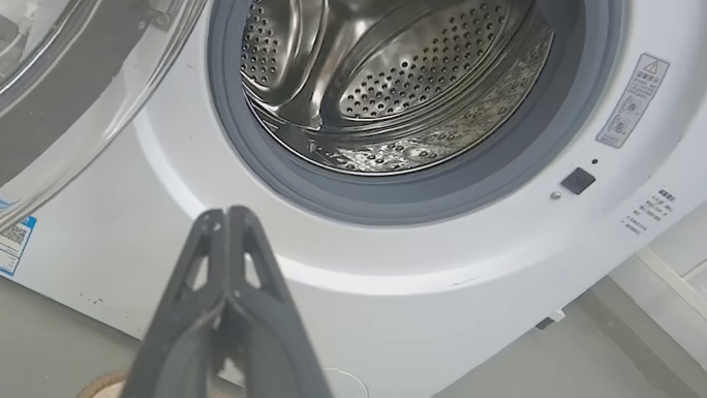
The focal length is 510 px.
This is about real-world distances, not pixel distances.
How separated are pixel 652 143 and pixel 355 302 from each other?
31.8 cm

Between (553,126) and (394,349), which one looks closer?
(553,126)

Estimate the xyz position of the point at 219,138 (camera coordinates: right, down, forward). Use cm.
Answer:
(-13.0, -6.0, 48.3)

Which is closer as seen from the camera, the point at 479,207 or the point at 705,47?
the point at 705,47

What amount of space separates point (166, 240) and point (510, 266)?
14.21 inches

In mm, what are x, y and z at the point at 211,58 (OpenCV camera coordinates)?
(-127, -127, 441)

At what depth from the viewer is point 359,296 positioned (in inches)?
22.77

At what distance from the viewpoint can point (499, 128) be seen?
1.762ft

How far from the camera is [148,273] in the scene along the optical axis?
547 millimetres

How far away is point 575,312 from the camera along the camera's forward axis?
168.2 centimetres

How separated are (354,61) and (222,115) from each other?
420 millimetres

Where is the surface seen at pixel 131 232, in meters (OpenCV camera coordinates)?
(-0.237, 0.037, 0.513)

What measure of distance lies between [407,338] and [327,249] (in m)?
0.15

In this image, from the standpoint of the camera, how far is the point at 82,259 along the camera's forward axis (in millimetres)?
531

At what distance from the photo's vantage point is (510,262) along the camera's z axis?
1.888 ft

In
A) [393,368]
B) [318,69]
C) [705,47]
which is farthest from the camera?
[318,69]

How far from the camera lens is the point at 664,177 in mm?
519

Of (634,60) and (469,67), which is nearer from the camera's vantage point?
(634,60)

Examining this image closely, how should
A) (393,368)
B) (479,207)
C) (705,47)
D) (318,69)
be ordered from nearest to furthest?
(705,47)
(479,207)
(393,368)
(318,69)

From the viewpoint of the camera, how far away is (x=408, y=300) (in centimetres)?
58.5

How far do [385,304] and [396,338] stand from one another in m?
0.06

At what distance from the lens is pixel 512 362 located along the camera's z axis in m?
1.24

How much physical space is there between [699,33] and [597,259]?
0.748ft
